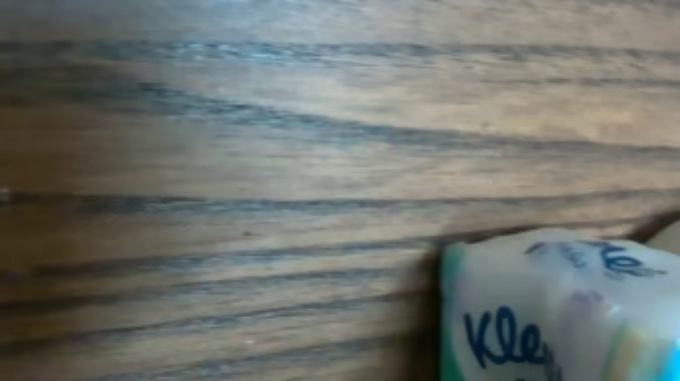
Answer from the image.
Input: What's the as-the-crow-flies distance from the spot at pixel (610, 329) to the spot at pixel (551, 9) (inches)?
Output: Around 2.2 inches.
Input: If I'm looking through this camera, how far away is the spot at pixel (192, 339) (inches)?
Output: Around 3.5 inches.
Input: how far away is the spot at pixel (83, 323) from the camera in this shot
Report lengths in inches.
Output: Around 3.3 inches.
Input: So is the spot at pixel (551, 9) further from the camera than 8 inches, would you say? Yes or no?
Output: No.
